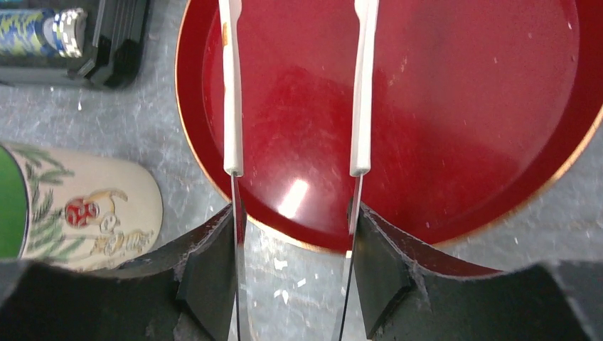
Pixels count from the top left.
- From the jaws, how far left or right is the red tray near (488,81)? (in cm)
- right: 13.2 cm
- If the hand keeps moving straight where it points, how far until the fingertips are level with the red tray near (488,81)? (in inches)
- 3.9 in
